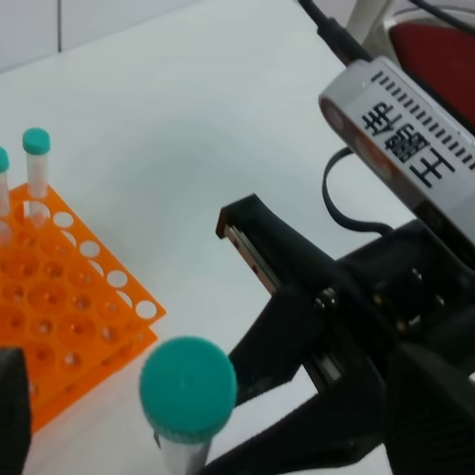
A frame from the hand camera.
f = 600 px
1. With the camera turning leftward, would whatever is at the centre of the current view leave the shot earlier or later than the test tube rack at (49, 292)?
Earlier
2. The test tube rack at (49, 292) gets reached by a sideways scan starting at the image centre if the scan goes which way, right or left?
Left
